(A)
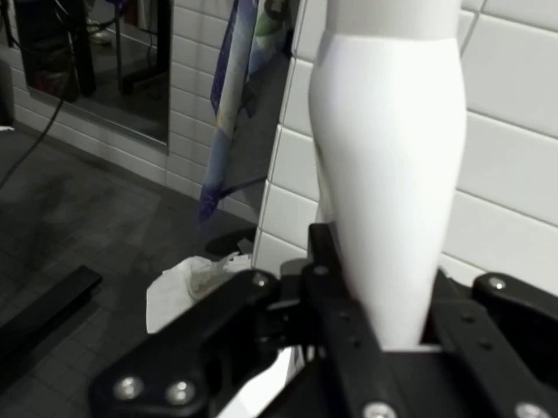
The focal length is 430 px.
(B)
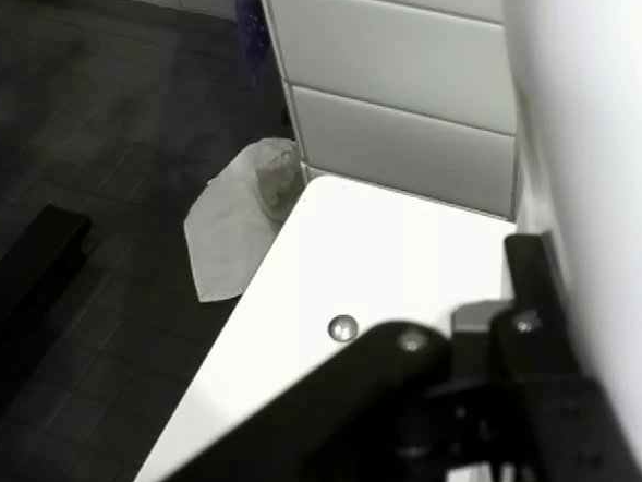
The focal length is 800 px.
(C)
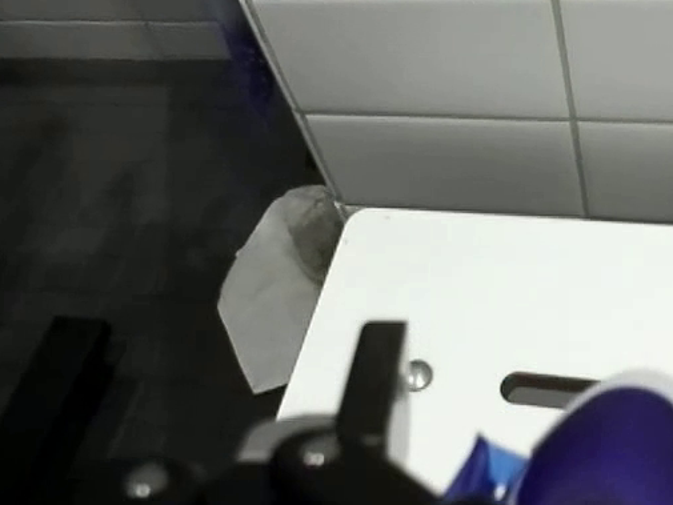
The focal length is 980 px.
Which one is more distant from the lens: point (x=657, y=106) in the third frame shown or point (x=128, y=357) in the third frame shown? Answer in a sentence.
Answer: Point (x=128, y=357) in the third frame shown is the farther one.
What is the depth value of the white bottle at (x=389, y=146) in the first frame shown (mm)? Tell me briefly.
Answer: Approximately 103 millimetres.
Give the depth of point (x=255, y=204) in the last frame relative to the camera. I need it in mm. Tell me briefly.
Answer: About 1220 millimetres from the camera.
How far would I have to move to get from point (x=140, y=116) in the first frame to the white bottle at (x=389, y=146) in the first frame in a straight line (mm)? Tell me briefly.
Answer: Approximately 1902 millimetres.
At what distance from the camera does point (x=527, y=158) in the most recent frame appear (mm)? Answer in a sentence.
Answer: It's 471 millimetres away.
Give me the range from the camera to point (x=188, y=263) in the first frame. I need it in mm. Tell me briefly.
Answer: About 1109 millimetres.
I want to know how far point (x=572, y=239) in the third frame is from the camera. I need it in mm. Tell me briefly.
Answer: 431 millimetres.
